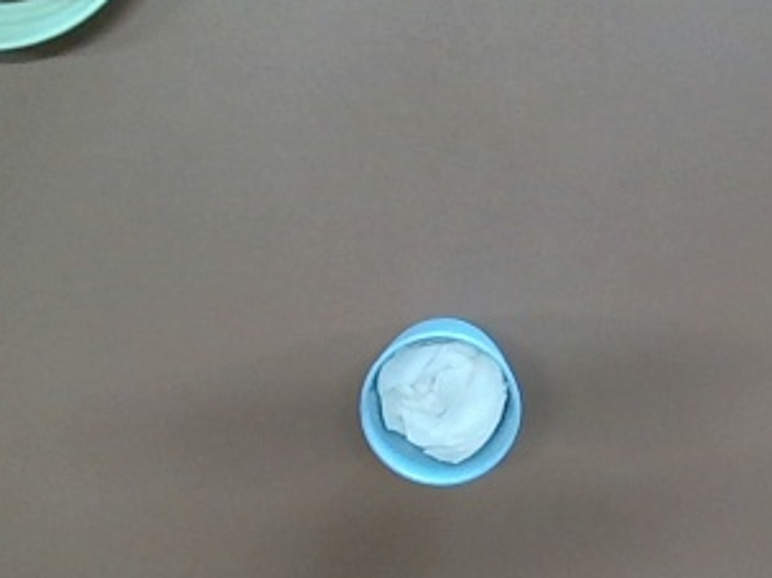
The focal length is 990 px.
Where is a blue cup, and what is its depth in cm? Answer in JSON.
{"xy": [388, 444], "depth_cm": 51.1}
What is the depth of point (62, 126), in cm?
54.4
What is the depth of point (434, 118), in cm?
55.1
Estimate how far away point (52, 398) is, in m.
0.584
